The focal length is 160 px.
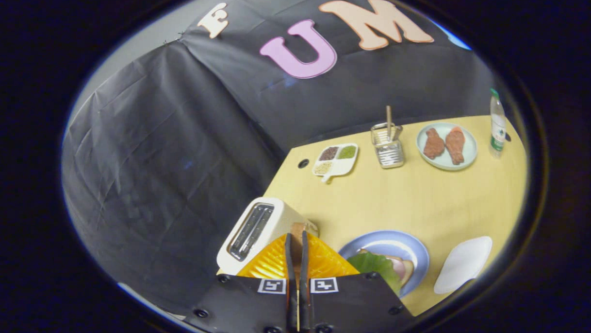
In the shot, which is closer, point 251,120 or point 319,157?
point 319,157

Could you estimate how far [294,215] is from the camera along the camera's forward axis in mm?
313

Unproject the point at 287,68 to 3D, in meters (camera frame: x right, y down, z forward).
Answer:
(-0.037, -0.496, 0.574)

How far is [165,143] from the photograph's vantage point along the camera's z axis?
0.59 metres

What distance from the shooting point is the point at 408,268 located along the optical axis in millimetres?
167

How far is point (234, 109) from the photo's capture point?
828mm

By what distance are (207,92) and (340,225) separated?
3.213ft

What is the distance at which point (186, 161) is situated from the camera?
0.66m

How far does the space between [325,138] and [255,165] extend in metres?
0.43

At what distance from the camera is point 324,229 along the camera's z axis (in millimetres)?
380

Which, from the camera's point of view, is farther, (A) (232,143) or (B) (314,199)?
(A) (232,143)

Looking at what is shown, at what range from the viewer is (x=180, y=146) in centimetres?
64.7

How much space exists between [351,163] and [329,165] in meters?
0.08

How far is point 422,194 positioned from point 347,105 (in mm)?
527

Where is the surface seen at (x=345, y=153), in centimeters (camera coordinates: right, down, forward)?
(17.8, -5.5, 55.3)

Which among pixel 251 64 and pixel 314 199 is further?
pixel 251 64

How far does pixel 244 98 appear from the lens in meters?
0.79

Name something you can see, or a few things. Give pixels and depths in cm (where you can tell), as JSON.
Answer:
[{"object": "utensil holder", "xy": [387, 146], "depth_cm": 36.1}, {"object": "white tray", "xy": [462, 265]}, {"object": "bottle", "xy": [497, 122]}, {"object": "leafy greens", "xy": [375, 265], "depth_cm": 21.0}, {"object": "wooden table", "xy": [411, 201], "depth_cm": 29.8}, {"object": "toaster", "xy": [255, 231], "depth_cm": 28.2}]
